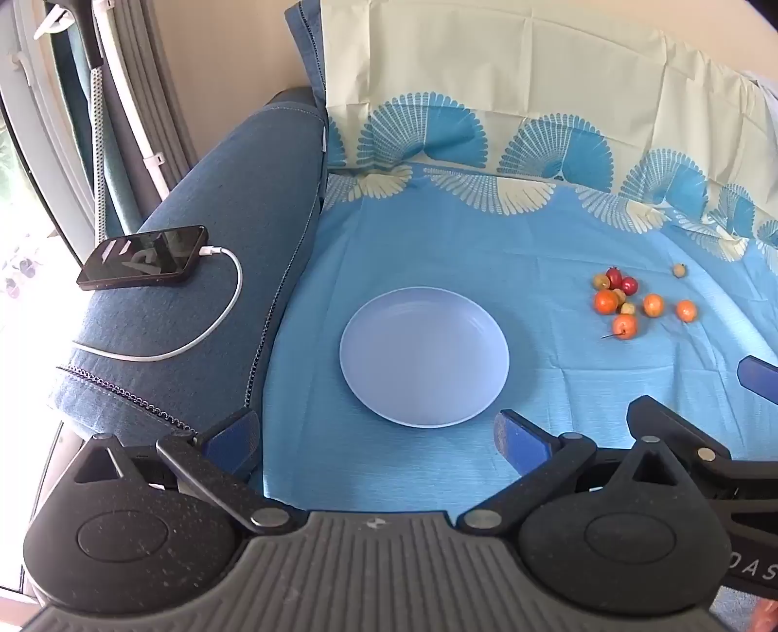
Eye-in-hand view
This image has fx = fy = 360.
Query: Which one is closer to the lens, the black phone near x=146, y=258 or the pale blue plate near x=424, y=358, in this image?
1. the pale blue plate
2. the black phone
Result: 2
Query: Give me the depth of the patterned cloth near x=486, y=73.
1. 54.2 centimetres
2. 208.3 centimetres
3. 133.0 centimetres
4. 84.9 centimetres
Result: 1
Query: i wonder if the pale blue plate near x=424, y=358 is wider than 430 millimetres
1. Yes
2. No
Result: 2
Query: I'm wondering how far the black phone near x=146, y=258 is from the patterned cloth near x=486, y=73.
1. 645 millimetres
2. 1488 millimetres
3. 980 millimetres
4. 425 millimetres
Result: 1
